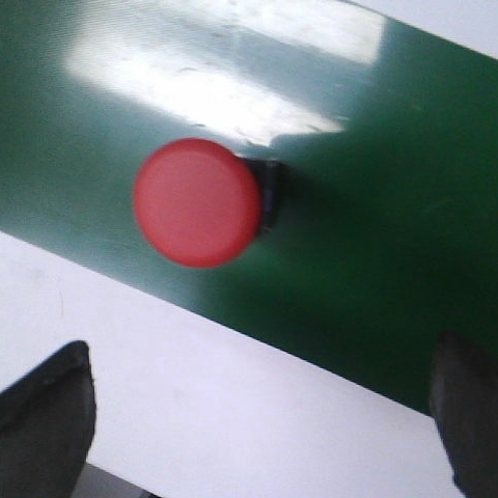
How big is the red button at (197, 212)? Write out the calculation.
True size ≈ 3.2 cm
Endpoints: (197, 139), (197, 267)
Size in the image = 267 − 139 = 128 px
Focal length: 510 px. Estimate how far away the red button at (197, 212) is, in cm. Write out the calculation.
Distance from the camera = focal length × true size / size in the image = 510 × 3.2 / 128 = 12.8 cm
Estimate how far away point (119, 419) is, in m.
0.325
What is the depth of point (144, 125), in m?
0.222
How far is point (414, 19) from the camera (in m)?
0.266
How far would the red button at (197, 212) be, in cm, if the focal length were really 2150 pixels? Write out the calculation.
Distance from the camera = focal length × true size / size in the image = 2150 × 3.2 / 128 = 53.8 cm
